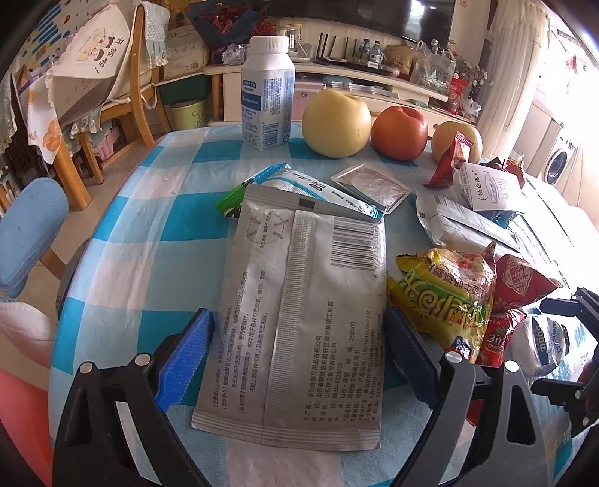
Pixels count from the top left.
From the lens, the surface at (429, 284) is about 9.7 cm away.
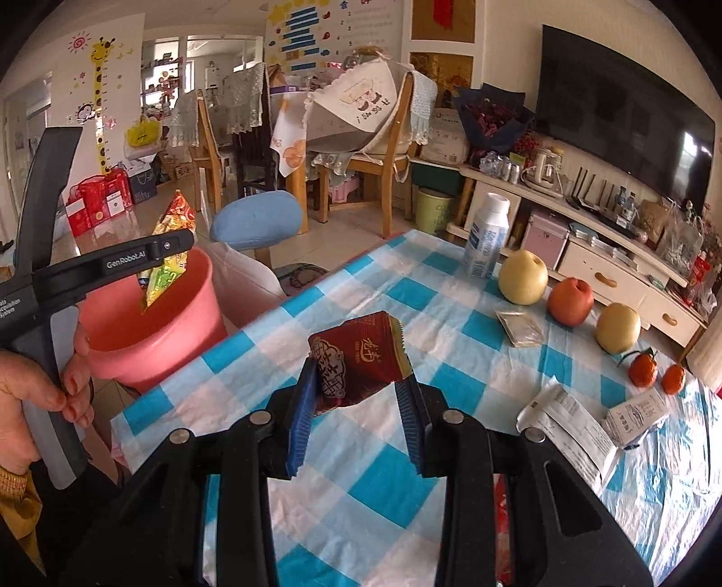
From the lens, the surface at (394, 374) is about 9.5 cm away.
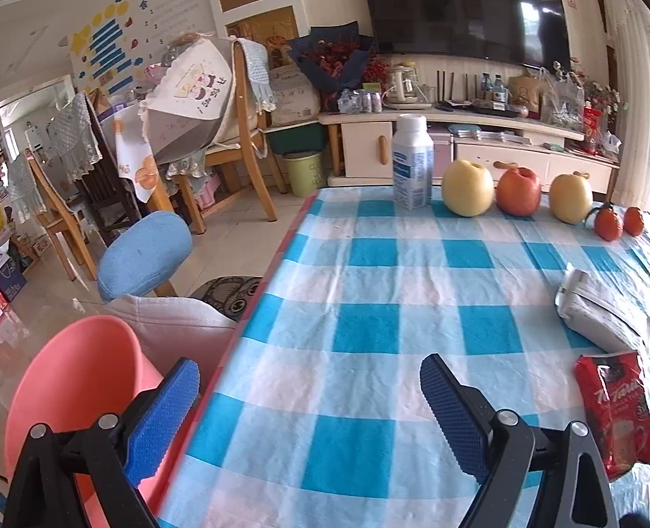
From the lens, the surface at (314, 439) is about 16.9 cm away.
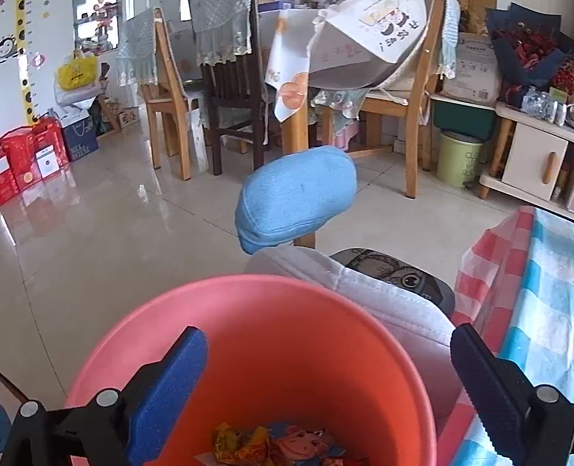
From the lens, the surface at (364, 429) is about 23.3 cm away.
